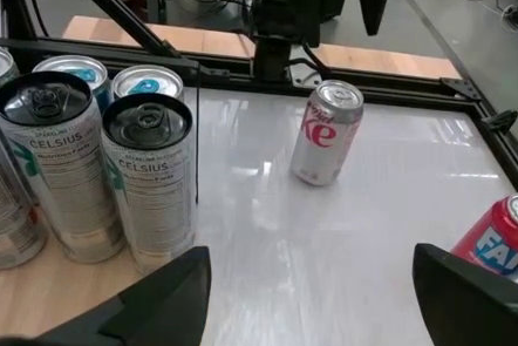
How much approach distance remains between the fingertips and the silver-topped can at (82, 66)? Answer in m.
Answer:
I'd say 0.211 m.
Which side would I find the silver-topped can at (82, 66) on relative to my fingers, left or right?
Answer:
Hmm, left.
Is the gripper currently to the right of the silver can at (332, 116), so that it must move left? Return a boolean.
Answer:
false
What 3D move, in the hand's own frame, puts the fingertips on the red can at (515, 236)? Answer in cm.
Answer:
Move 20.9 cm right, 9.1 cm down and 21.9 cm forward.
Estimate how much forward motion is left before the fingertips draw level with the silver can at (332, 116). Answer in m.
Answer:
The silver can at (332, 116) is 0.328 m ahead.
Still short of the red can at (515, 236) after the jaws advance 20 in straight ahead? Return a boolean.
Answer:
false
